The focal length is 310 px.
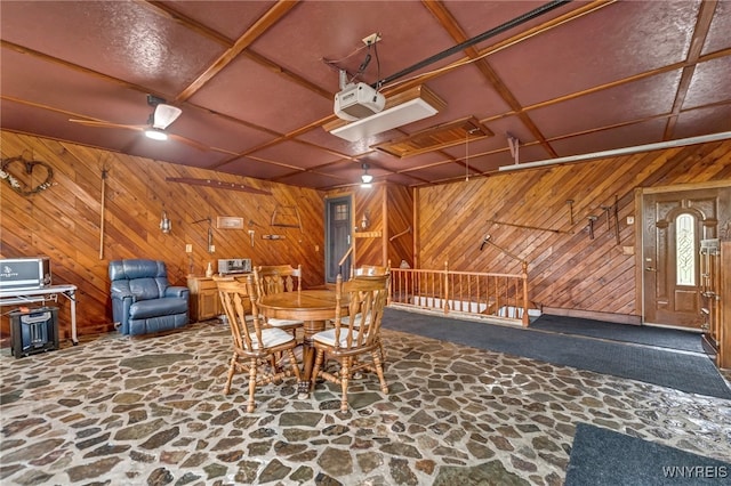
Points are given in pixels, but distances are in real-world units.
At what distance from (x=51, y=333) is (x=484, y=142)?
6277mm

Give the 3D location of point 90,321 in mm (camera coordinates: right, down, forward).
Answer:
(-4235, 1206, 4793)

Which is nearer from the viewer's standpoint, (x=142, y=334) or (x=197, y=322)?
(x=142, y=334)

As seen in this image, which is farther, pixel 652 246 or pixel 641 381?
pixel 652 246

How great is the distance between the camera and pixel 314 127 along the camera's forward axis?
3830 mm

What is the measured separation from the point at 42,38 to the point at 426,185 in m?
6.55

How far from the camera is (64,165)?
15.0ft

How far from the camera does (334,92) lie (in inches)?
118

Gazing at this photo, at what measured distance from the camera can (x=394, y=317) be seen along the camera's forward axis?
225 inches

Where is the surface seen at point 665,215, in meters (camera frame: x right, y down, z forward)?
(4.83, -0.45, 5.01)

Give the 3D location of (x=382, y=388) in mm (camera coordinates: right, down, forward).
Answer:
(155, 1363, 2910)

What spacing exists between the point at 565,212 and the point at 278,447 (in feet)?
19.9

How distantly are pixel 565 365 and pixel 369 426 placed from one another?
98.9 inches

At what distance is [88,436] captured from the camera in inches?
88.7

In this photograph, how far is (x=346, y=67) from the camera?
259cm

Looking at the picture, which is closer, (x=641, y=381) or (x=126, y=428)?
(x=126, y=428)

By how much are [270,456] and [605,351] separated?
411 centimetres

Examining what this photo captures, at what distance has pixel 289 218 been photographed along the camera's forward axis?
7441mm

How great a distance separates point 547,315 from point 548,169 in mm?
2792

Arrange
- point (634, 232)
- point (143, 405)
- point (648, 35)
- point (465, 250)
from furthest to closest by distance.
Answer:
1. point (465, 250)
2. point (634, 232)
3. point (143, 405)
4. point (648, 35)

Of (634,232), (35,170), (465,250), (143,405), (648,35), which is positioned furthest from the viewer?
(465,250)

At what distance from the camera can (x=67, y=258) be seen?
4633 millimetres

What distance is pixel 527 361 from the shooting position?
366 centimetres
